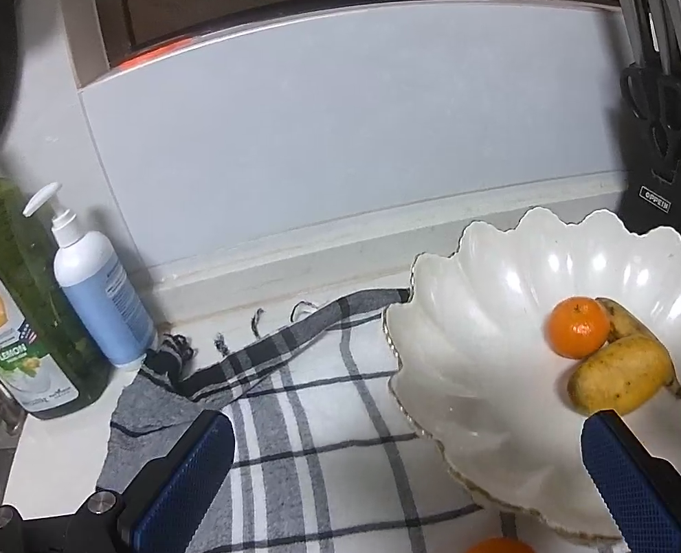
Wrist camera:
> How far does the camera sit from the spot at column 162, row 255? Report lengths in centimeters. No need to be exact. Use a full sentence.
In this image, the depth of the spot at column 162, row 255 is roughly 39 centimetres.
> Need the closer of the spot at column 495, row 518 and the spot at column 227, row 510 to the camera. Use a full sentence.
Comparing the spot at column 495, row 518 with the spot at column 227, row 510, the nearer to the camera is the spot at column 495, row 518.
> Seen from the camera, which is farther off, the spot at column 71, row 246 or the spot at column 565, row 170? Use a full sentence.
Of the spot at column 71, row 246 and the spot at column 565, row 170, the one farther from the camera is the spot at column 565, row 170.
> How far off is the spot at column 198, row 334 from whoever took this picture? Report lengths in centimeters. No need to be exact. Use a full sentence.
The distance between the lens and the spot at column 198, row 334 is 39 centimetres.
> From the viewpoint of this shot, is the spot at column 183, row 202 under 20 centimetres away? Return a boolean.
false
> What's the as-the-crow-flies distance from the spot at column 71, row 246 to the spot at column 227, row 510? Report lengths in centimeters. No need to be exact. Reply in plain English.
Straight-line distance, the spot at column 71, row 246 to the spot at column 227, row 510: 24 centimetres.
